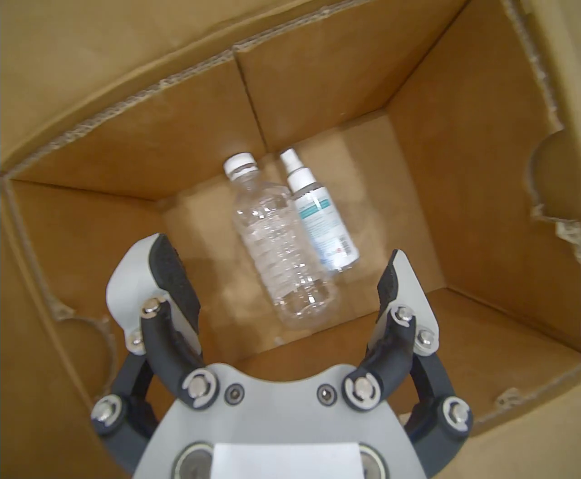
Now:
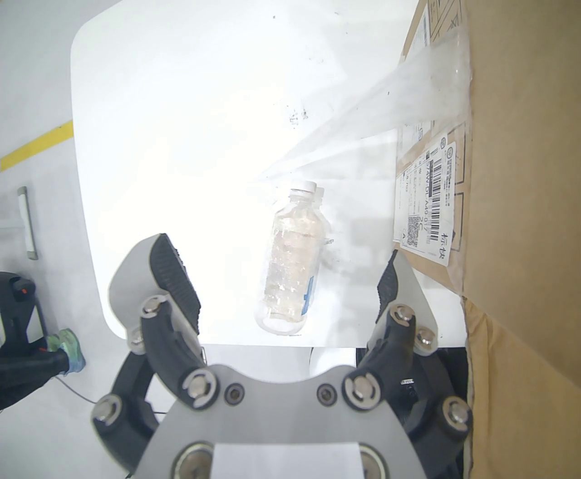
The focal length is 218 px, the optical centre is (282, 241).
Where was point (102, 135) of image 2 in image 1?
out of view
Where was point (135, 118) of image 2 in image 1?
out of view
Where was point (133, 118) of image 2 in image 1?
out of view
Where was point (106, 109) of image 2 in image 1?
out of view
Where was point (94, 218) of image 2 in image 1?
out of view
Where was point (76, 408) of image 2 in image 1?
out of view
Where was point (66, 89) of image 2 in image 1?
out of view
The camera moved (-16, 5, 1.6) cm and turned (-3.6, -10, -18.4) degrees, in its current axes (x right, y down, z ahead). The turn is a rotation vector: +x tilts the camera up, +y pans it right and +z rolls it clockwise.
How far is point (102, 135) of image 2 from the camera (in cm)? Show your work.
Same point in image 1: out of view, so can't triangulate
Depth by eye ≈ 35.1 cm
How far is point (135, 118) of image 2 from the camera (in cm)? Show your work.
Same point in image 1: out of view, so can't triangulate
Depth by eye ≈ 33.2 cm
